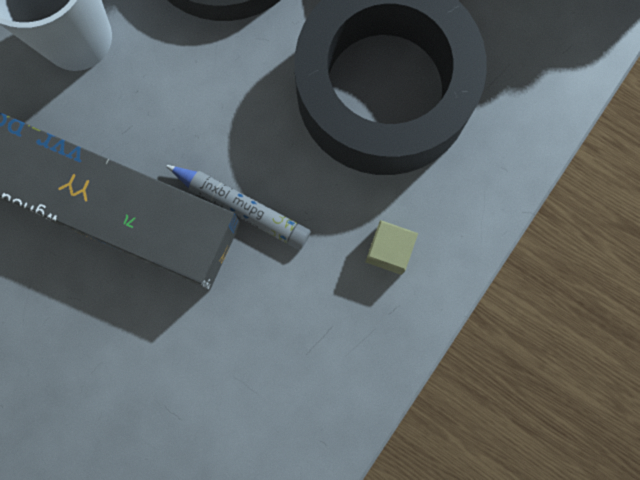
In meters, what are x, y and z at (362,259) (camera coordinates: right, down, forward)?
(0.027, 0.012, 0.522)

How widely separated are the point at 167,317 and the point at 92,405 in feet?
0.232

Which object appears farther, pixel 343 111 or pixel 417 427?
pixel 417 427

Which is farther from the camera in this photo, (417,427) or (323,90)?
(417,427)

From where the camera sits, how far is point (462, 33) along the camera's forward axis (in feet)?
1.622

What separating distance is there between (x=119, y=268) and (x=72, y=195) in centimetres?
5.8

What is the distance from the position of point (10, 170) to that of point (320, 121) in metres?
0.189

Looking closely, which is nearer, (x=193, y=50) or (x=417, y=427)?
(x=193, y=50)

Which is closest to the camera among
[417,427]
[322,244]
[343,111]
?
[343,111]

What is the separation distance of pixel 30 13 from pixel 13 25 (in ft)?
0.257

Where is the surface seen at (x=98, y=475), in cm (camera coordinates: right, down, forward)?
(-13.6, 14.5, 50.2)

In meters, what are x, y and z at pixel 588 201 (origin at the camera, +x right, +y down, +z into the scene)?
(0.460, -0.066, 1.401)

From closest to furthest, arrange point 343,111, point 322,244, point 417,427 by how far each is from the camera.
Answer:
point 343,111, point 322,244, point 417,427

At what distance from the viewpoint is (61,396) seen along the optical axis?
0.509m

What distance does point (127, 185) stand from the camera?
0.491 meters

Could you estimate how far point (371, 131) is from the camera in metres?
0.485

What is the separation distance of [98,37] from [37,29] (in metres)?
0.063

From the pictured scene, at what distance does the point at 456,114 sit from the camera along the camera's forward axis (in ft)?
1.596

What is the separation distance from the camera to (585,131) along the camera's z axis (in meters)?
0.534

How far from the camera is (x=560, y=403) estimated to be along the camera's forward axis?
1.349 m

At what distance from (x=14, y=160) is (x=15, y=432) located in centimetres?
16.8

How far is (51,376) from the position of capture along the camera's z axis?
1.677ft

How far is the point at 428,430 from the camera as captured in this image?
134.3 cm
